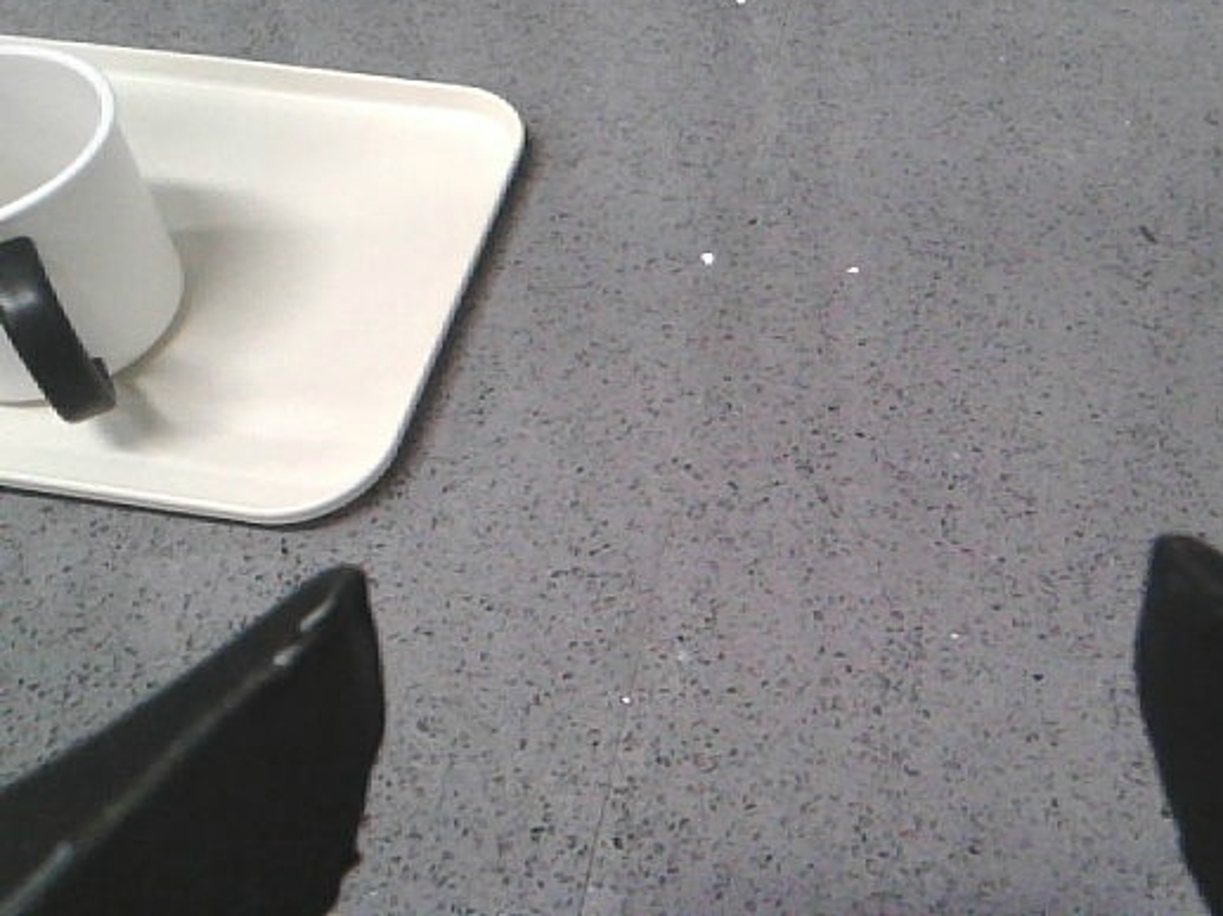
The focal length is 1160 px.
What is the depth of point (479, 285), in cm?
44.8
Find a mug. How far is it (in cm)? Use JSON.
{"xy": [91, 275], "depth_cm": 37.6}
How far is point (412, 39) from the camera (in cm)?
55.4
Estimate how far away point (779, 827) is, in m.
0.318
